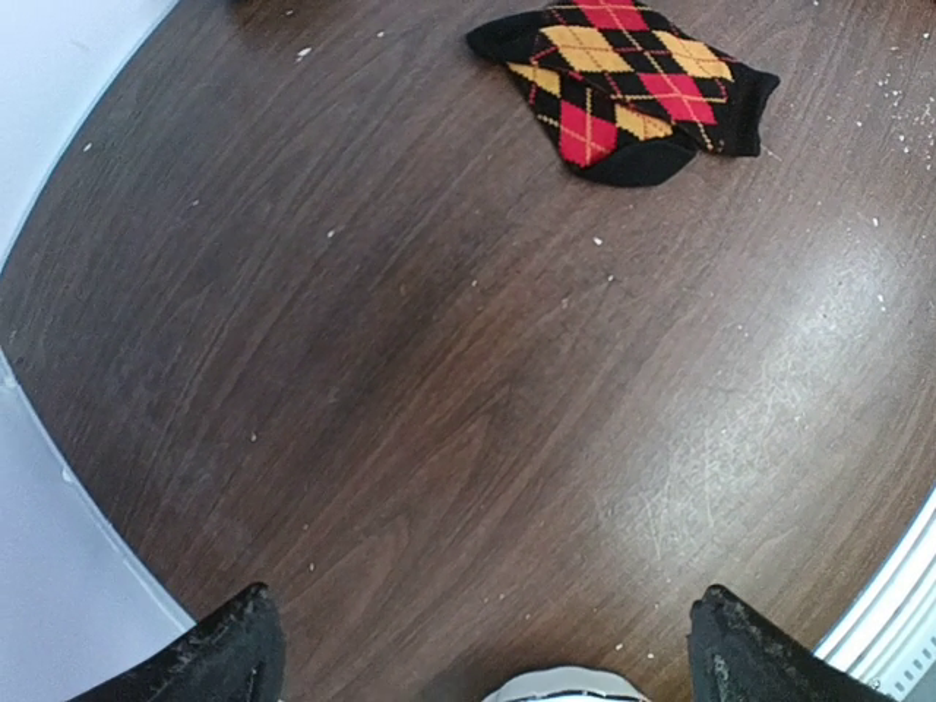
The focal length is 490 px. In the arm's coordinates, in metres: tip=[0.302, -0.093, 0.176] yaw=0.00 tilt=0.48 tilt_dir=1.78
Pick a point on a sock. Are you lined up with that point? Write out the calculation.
Sock: at (612, 145)
Where the gripper would land: (519, 476)
Offset right in the picture ≈ 0.053 m
Offset up in the picture ≈ 0.183 m
Picture right, in the arm's axes = (cos(yaw), sin(yaw)) = (cos(0.00), sin(0.00)) = (1.000, 0.000)
Picture up, in the arm's axes = (-sin(yaw), cos(yaw)) = (0.000, 1.000)
Move = offset right · picture right + offset up · picture up = 0.053 · (1.000, 0.000) + 0.183 · (0.000, 1.000) = (0.053, 0.183) m
Goal = tip + move = (0.302, -0.093) + (0.053, 0.183) = (0.355, 0.090) m
Length of the move = √(0.053² + 0.183²) = 0.191 m
Lined up (within 0.02 m)? 0.191 ≥ 0.02, so no
